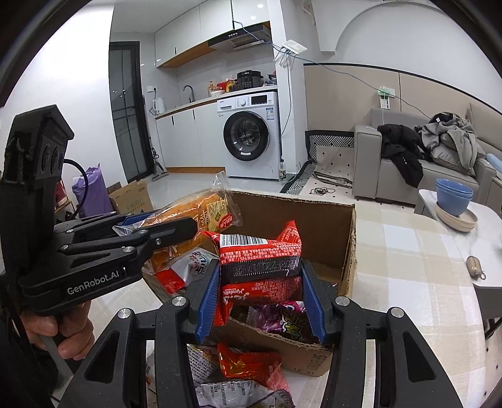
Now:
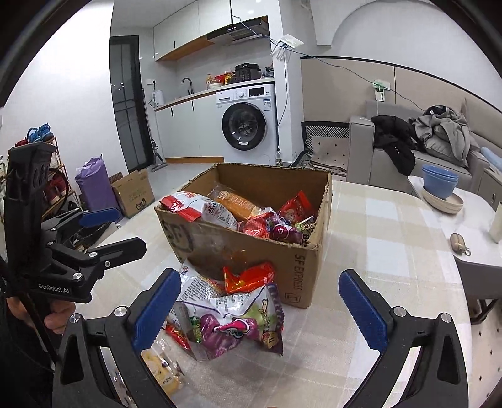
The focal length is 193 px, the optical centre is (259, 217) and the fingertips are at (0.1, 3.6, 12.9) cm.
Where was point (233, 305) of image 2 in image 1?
[233, 395]
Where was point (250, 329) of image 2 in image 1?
out of view
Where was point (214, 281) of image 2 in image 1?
[209, 350]
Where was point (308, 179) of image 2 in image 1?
[328, 215]
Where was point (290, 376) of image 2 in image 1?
out of view
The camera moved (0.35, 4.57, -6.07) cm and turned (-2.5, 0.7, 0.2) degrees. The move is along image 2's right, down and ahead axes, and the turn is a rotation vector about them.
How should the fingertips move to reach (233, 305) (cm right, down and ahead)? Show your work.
Match in image 1: (233, 395)
Lens distortion: too large to triangulate
Depth by eye ≈ 15.4 cm
Right of the camera ≈ -2.3 cm
Down from the camera ≈ 7.6 cm
From the fingertips = (right, down, depth) − fingertips = (-2.3, 7.6, 15.4) − (0.1, 3.6, 12.9) = (-2.4, 4.0, 2.5) cm
Between the fingers? no
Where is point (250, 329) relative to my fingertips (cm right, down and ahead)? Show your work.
Match in image 1: out of view, so can't triangulate
Depth by eye ≈ 13.1 cm
Right of the camera ≈ -0.7 cm
Down from the camera ≈ 8.6 cm
From the fingertips = (right, down, depth) − fingertips = (-0.7, 8.6, 13.1) − (0.1, 3.6, 12.9) = (-0.8, 5.0, 0.2) cm
Between the fingers? no
